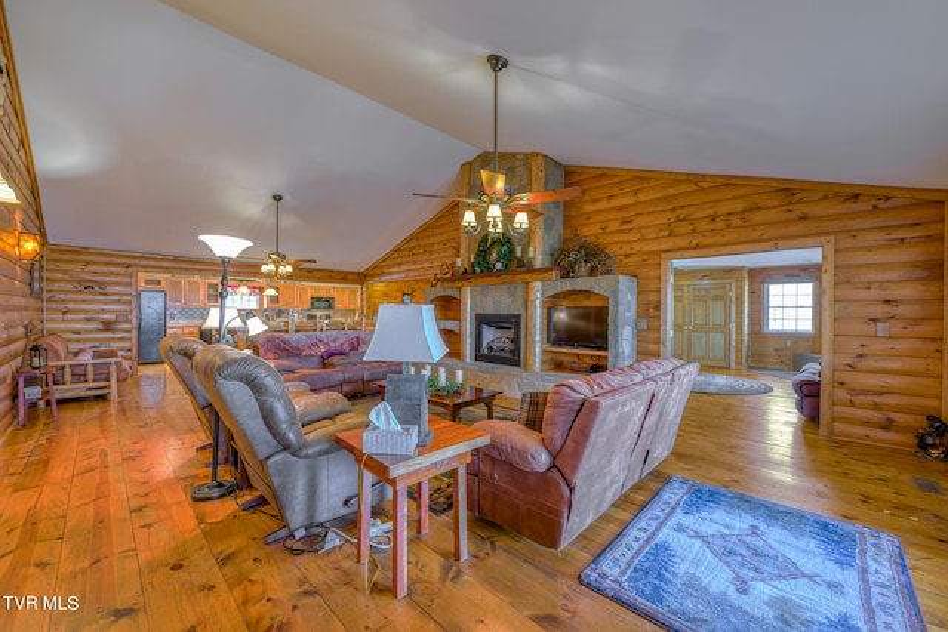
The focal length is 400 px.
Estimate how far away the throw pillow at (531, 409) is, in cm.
238.9
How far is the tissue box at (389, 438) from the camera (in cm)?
170.9
